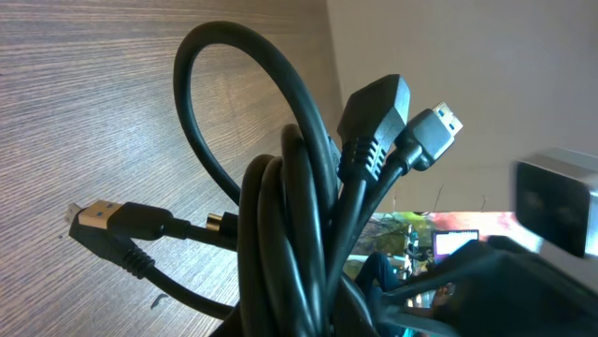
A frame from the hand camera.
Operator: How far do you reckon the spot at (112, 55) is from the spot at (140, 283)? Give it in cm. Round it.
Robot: Approximately 19 centimeters.
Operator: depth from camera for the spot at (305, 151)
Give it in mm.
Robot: Roughly 83 millimeters.
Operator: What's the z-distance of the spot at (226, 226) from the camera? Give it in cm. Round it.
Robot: Estimated at 11 centimeters.
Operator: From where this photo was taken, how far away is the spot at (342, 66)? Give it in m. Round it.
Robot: Its depth is about 0.77 meters.
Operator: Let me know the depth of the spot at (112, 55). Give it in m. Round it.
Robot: It's roughly 0.24 meters from the lens.
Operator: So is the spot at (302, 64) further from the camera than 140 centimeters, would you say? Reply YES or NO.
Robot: NO
